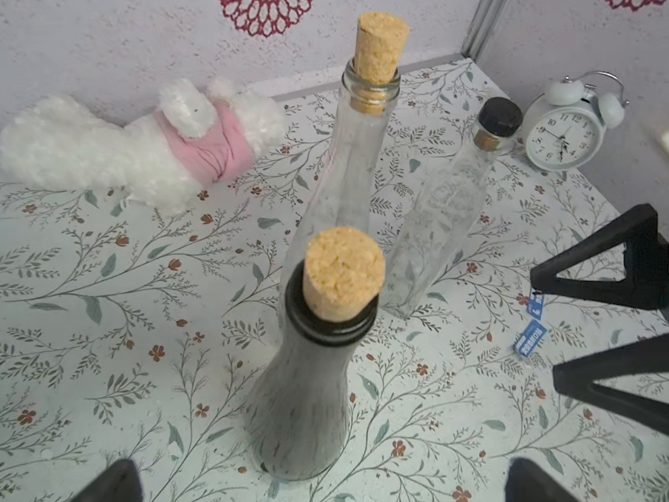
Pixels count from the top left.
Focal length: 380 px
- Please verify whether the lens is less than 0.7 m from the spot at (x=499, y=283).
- Yes.
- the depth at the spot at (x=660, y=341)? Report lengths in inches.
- 6.7 in.
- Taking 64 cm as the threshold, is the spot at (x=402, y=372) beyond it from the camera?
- No.
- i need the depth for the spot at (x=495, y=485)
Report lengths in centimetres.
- 38.7 cm.
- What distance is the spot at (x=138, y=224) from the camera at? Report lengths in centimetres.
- 48.5 cm.
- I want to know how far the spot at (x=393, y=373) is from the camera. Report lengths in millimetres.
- 432 mm.
